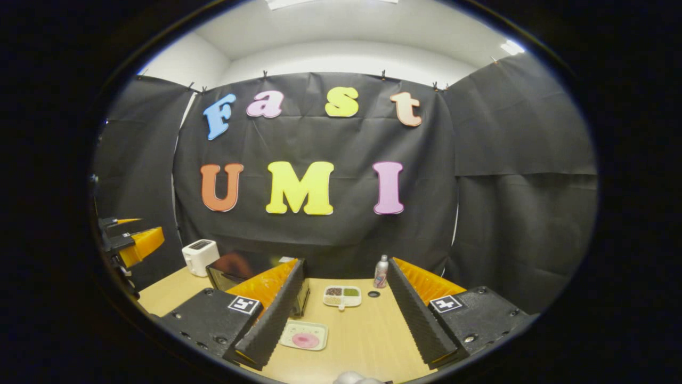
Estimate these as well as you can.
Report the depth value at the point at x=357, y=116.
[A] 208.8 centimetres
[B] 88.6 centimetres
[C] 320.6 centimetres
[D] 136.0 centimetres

B

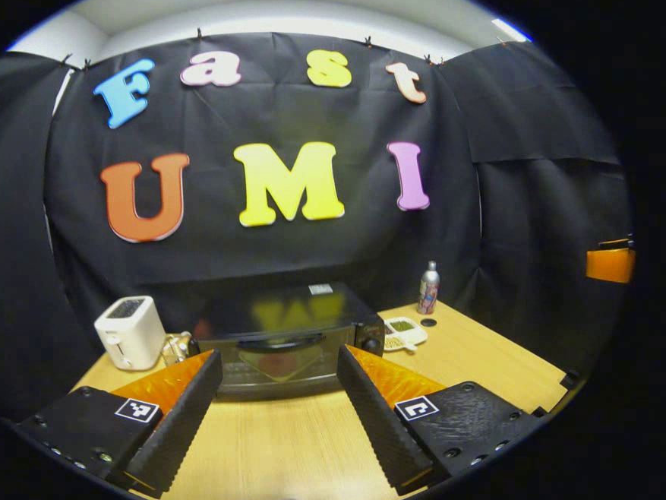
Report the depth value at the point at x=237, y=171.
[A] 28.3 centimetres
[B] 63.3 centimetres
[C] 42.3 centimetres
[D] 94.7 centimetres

B

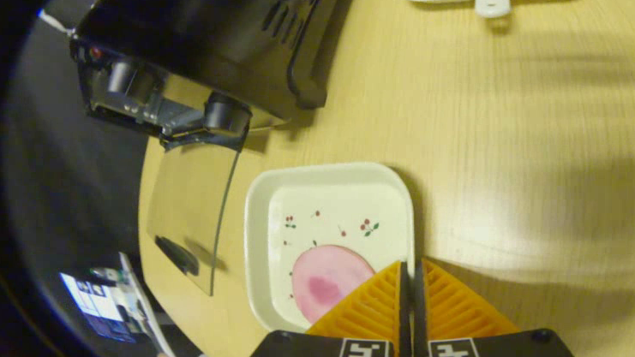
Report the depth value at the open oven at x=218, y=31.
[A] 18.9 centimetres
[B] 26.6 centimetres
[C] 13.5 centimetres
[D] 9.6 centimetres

C

